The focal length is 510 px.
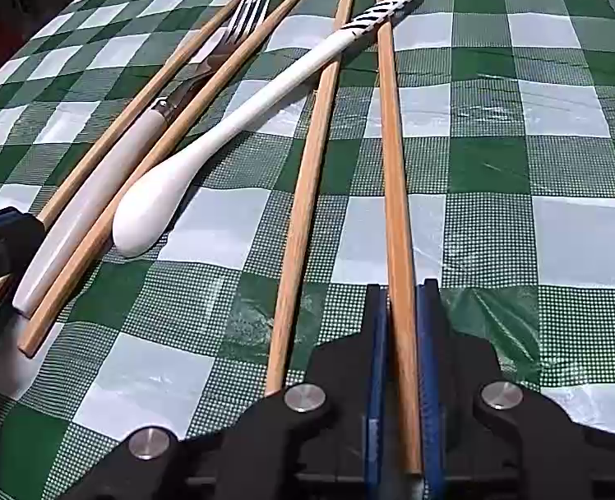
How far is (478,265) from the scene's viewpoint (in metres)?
0.13

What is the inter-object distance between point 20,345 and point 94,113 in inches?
5.04

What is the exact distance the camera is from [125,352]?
140mm

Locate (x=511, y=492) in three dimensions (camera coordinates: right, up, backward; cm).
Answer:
(2.9, -3.9, -6.8)

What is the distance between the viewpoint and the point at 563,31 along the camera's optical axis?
0.19 meters

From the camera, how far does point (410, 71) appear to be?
19.3 cm

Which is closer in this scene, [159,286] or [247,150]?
[159,286]

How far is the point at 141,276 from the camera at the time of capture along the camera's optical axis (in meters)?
0.16

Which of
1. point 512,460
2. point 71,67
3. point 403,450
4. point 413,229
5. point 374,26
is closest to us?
point 512,460

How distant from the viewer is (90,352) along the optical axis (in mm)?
142

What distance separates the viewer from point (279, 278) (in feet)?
0.48

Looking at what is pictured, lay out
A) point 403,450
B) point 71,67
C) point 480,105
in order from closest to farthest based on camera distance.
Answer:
1. point 403,450
2. point 480,105
3. point 71,67

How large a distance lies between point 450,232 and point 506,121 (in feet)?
0.18

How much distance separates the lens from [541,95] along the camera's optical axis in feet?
0.55

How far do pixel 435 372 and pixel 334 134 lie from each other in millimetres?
110

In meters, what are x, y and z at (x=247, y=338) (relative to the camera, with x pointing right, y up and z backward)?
(-0.017, -0.024, -0.136)

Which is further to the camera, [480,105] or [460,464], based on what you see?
[480,105]

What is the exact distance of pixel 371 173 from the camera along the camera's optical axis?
6.44 inches

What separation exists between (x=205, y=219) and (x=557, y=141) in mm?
121

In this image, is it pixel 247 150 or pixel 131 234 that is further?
pixel 247 150

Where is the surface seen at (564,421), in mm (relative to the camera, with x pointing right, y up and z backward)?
(40, -29, -71)

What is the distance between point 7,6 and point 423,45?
0.85 metres

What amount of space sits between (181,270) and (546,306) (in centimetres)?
10.6
